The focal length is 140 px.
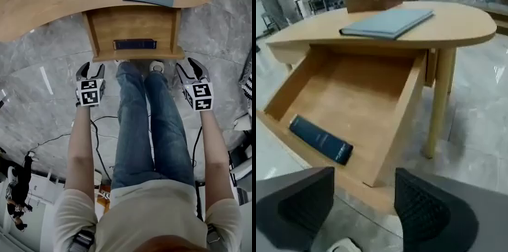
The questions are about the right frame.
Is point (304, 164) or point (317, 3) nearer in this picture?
point (304, 164)

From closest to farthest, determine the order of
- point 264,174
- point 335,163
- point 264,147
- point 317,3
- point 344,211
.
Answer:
point 335,163
point 344,211
point 264,174
point 264,147
point 317,3

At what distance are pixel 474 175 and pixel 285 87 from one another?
0.693 m

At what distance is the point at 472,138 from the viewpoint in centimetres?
55.9

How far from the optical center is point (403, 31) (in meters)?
0.212

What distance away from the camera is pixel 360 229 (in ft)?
1.355

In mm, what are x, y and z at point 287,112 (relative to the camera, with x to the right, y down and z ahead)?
(-269, -31, 342)

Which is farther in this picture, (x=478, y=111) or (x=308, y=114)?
(x=478, y=111)

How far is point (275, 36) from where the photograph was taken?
0.477 meters

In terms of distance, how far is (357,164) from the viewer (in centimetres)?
24.5

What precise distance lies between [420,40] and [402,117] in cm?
12.7

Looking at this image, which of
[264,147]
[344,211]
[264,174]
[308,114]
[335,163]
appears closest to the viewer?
[335,163]

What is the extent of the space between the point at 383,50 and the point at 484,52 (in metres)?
1.160

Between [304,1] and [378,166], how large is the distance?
178.91 inches

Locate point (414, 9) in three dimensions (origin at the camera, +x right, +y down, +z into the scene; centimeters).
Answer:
(9.7, -30.1, 28.8)

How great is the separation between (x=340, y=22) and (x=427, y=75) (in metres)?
0.322

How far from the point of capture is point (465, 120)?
24.21 inches

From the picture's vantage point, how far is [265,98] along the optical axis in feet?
2.952

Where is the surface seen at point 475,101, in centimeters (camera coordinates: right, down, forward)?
(49.7, -11.3, 66.9)

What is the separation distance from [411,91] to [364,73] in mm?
174

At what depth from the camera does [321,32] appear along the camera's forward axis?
0.305 metres

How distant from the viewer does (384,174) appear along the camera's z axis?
20.0 centimetres

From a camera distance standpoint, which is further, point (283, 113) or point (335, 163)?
point (283, 113)
